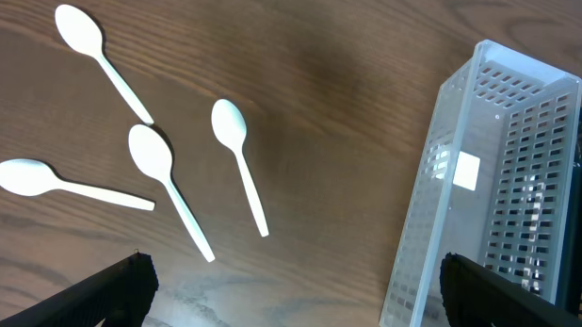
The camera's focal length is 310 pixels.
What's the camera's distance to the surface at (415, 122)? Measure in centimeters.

It's about 39.7 cm away.

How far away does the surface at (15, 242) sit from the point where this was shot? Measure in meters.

Estimated at 0.312 m.

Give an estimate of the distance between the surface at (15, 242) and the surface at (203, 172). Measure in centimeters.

Close to 19.9 cm.

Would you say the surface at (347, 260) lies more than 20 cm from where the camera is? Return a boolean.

true

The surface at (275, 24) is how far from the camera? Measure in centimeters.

It's roughly 39.7 cm from the lens.

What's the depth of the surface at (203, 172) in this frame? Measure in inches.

Maybe 13.8 in.

